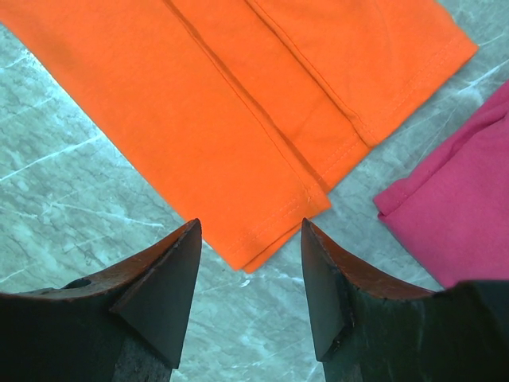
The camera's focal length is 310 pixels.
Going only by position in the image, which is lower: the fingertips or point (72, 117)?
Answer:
The fingertips are lower in the image.
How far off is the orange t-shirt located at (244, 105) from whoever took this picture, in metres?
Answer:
Somewhere near 0.23m.
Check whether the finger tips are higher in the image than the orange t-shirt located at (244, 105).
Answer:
No.
